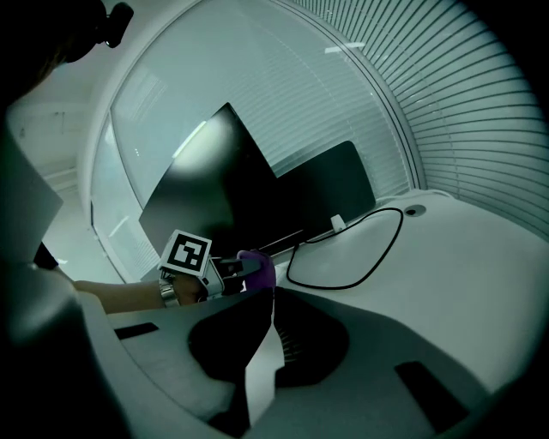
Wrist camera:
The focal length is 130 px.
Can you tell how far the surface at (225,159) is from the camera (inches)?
The estimated depth of the surface at (225,159) from the camera is 10.9 in.
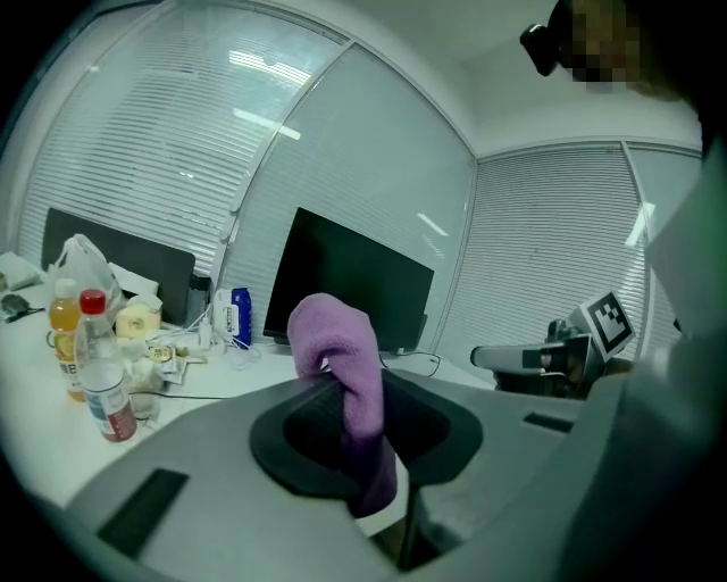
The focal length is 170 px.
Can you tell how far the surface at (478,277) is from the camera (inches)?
The estimated depth of the surface at (478,277) from the camera is 40.2 in.
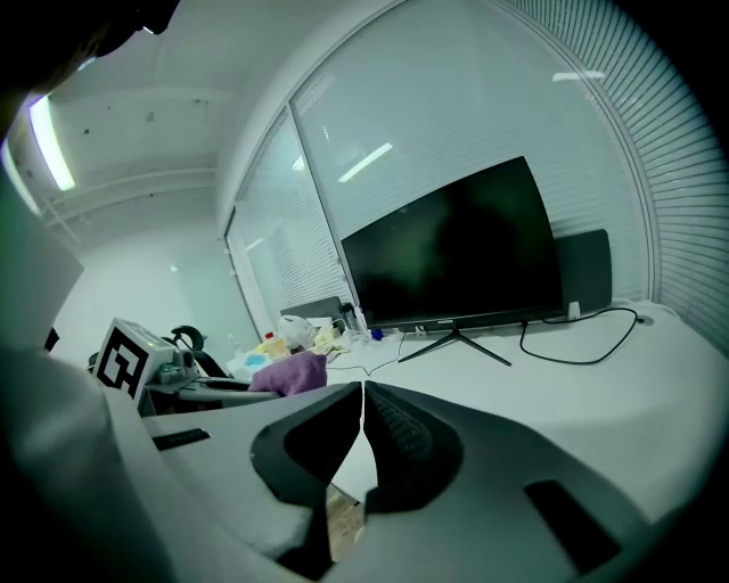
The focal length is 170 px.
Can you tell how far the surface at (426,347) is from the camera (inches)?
The estimated depth of the surface at (426,347) from the camera is 24.4 in.
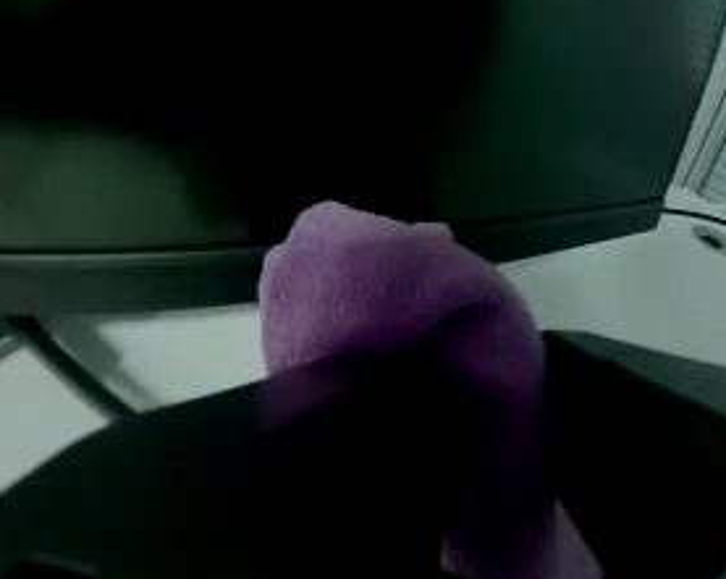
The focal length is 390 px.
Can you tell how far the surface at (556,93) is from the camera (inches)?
The estimated depth of the surface at (556,93) from the camera is 4.1 in.
